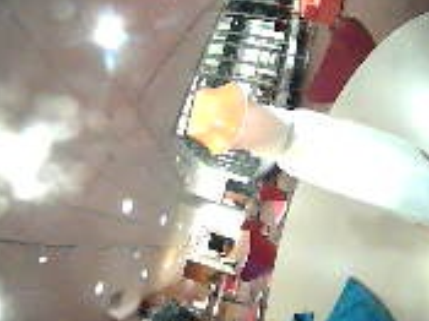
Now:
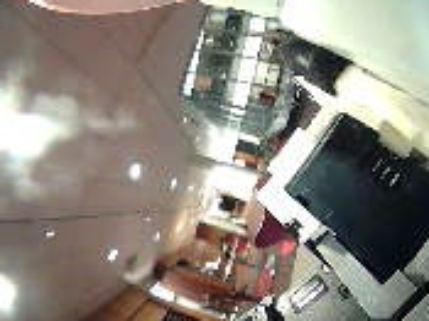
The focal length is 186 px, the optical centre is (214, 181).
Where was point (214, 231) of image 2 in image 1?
[202, 270]
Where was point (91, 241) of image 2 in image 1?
[80, 273]
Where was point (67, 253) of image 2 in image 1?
[55, 281]
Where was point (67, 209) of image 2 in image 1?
[59, 237]
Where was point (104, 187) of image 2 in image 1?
[96, 219]
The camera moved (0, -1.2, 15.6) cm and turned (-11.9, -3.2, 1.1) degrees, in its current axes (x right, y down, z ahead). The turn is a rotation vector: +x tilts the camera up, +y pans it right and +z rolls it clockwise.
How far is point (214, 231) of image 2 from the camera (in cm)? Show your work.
In image 1: (202, 270)
Lens distortion: too large to triangulate
Depth by eye ~ 632.5 cm
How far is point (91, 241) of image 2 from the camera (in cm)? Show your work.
In image 1: (80, 273)
Lens distortion: too large to triangulate
Depth by eye ~ 268.0 cm
